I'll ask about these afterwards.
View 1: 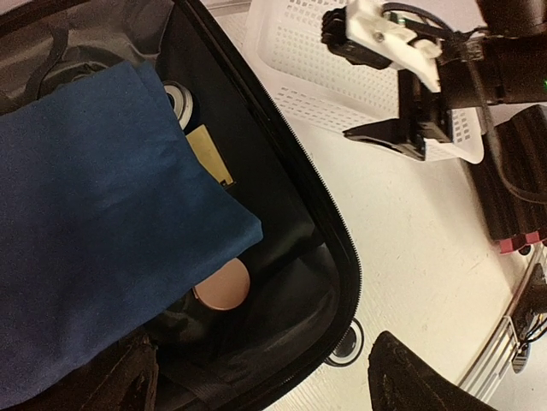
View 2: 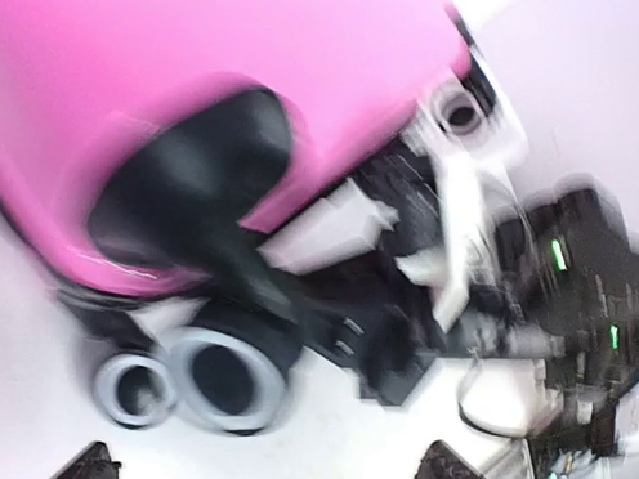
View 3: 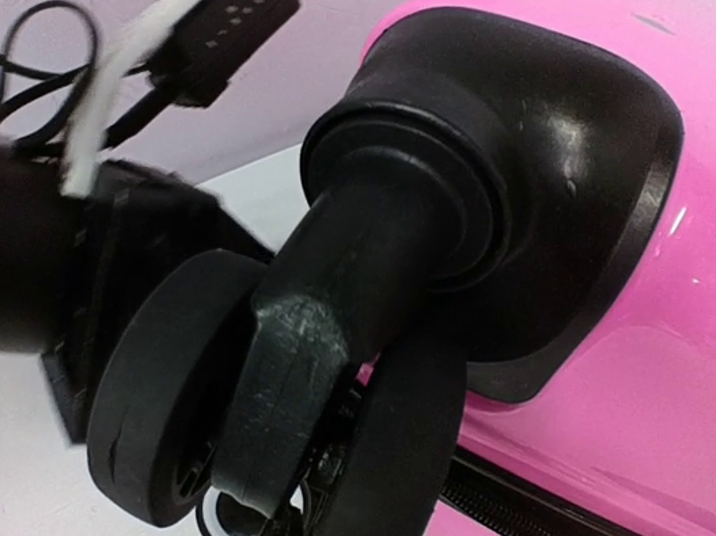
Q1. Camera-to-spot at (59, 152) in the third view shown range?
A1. 10 cm.

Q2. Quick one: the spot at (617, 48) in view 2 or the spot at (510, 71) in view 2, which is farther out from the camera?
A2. The spot at (510, 71) in view 2.

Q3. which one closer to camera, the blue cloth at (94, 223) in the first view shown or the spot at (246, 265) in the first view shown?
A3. The blue cloth at (94, 223) in the first view shown.

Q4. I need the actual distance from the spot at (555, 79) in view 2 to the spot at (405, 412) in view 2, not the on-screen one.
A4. 68 cm.

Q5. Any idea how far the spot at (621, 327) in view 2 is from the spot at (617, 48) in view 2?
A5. 68 cm.

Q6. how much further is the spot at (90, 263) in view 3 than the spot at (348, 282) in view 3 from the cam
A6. 3 cm.

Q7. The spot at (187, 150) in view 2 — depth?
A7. 15 cm.

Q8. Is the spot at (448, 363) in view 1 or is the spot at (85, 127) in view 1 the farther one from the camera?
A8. The spot at (448, 363) in view 1.

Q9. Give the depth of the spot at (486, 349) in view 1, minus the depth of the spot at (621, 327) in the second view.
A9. 14 cm.

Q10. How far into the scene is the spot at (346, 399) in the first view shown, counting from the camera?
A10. 28 cm.

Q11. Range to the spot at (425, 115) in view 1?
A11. 19 cm.

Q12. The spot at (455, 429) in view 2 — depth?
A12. 48 cm.

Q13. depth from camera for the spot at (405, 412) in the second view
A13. 44 cm.

